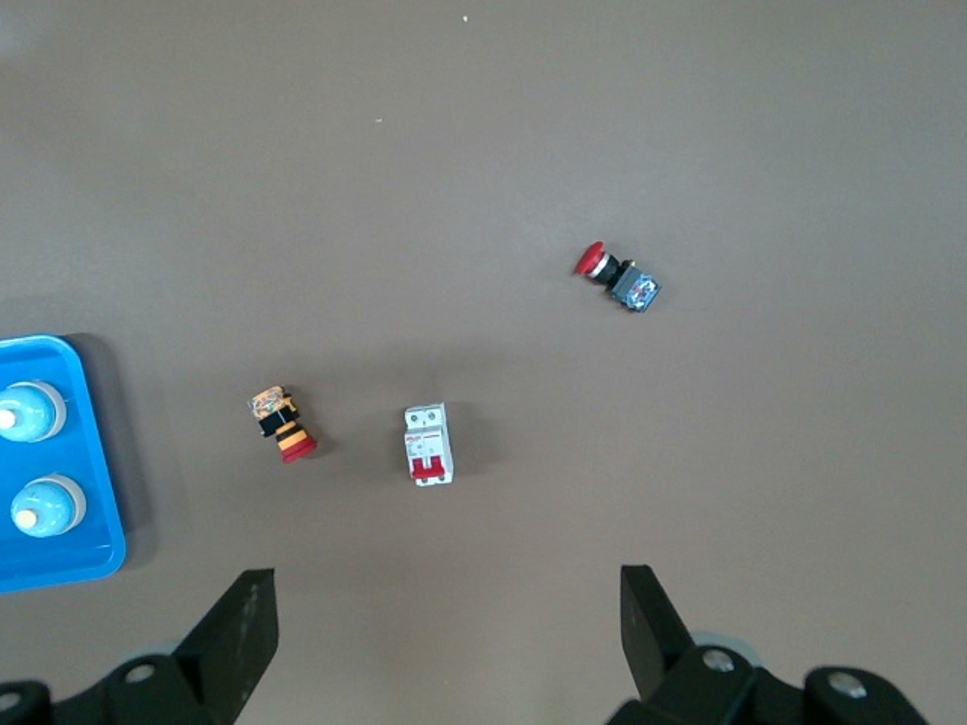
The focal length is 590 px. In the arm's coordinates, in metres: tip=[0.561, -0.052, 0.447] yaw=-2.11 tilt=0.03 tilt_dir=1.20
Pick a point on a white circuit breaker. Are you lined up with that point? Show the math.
White circuit breaker: at (428, 438)
Going straight down, the gripper lands at: (486, 369)
Offset right in the picture ≈ -0.056 m
Offset up in the picture ≈ -0.059 m
Picture right, in the arm's axes = (cos(yaw), sin(yaw)) = (cos(-2.11), sin(-2.11)) = (-0.513, -0.858)
Picture up, in the arm's axes = (-sin(yaw), cos(yaw)) = (0.858, -0.513)
Move = offset right × picture right + offset up × picture up = -0.056 × (-0.513, -0.858) + (-0.059) × (0.858, -0.513) = (-0.022, 0.078) m
Target = tip + move = (0.561, -0.052) + (-0.022, 0.078) = (0.539, 0.026) m
Distance to move = √((-0.022)² + 0.078²) = 0.081 m
Lined up (within 0.02 m)? 0.081 ≥ 0.02, so no
